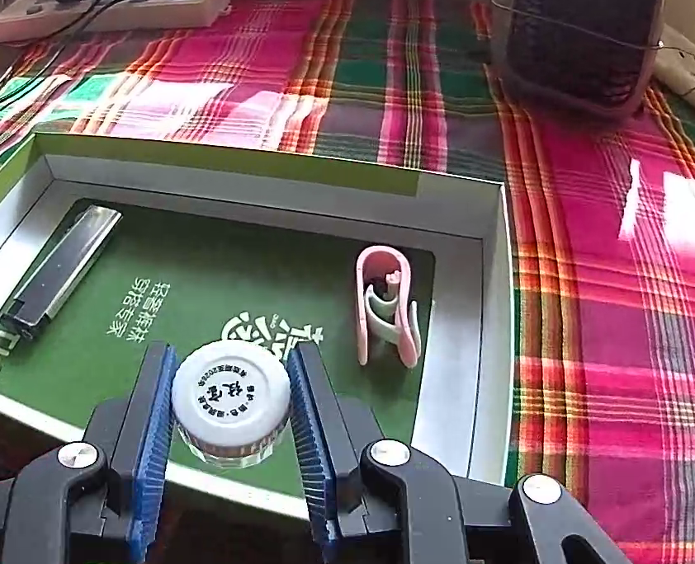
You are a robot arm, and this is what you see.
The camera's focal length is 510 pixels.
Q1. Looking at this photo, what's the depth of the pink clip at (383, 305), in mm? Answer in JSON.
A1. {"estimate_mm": 196}

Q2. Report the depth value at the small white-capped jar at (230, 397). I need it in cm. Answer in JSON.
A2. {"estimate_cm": 10.7}

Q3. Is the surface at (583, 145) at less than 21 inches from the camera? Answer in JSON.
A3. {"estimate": true}

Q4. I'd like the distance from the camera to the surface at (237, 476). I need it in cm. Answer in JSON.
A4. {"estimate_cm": 16.5}

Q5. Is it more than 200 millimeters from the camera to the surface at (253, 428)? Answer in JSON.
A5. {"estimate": false}

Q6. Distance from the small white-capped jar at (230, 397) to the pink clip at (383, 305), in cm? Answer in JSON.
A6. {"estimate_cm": 9.8}

